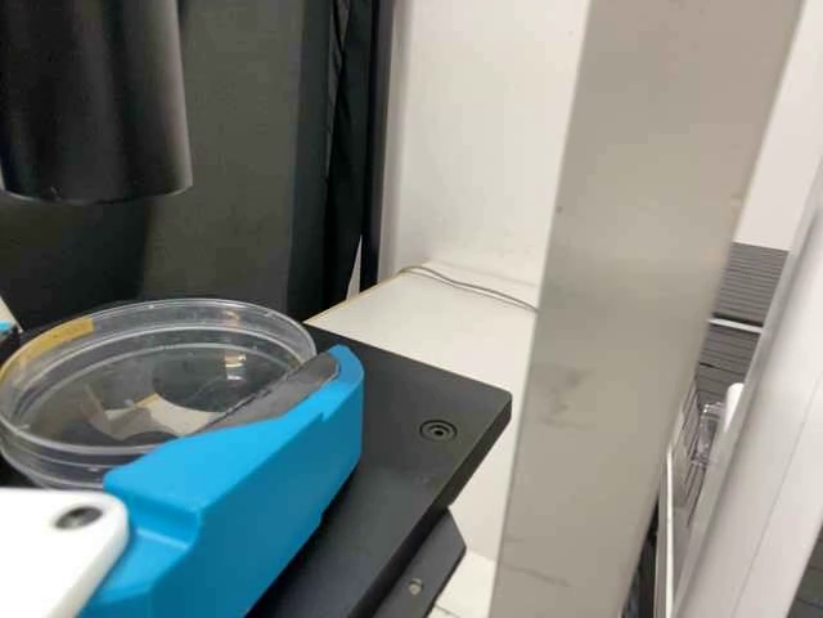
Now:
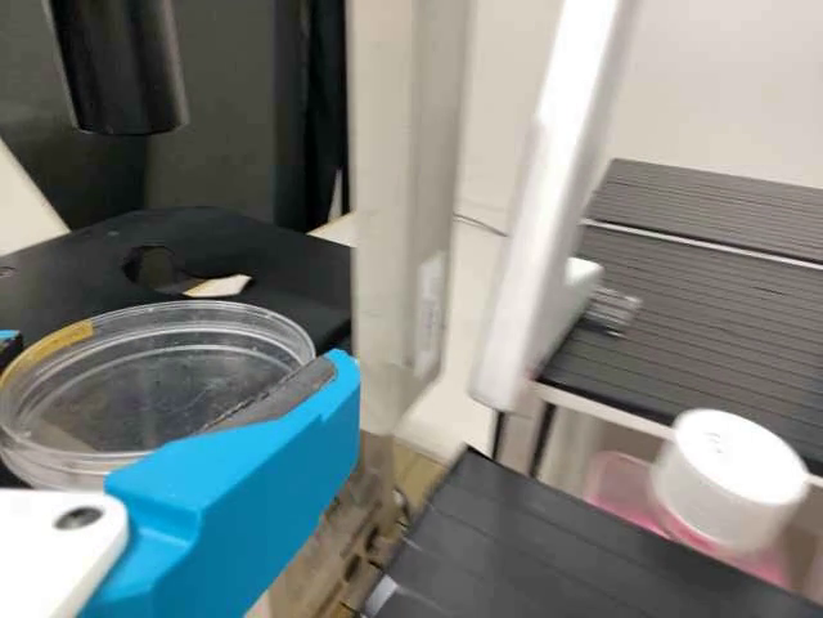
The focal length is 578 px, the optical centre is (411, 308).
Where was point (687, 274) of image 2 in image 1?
out of view
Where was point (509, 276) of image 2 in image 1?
[817, 353]
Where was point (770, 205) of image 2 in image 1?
out of view
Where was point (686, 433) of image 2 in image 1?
out of view
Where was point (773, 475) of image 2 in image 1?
out of view
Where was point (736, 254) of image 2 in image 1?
out of view
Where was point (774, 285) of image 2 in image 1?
out of view
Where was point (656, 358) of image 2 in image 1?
out of view
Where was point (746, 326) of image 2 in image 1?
out of view
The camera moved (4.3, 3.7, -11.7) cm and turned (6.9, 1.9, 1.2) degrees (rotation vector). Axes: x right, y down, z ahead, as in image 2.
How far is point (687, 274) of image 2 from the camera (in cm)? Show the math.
Match in image 1: out of view, so can't triangulate
Estimated depth ≈ 41.9 cm
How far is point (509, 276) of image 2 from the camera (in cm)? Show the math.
Match in image 1: (817, 353)
Lens distortion: small
Corrected for the turn = (817, 353) rotated by (-6.9, -1.9, -1.2) degrees = (797, 414)
Shift in x = 797 - 509 = 288 px
Pixels from centre = 797 - 411 = 386 px
Depth = (focal length * move right - pixels from centre * move ahead) / shift = (578 * 4.3 - 386 * (-11.7)) / 288 = (2485.4 - (-4516.2)) / 288 = 7001.6 / 288 = 24.3 cm
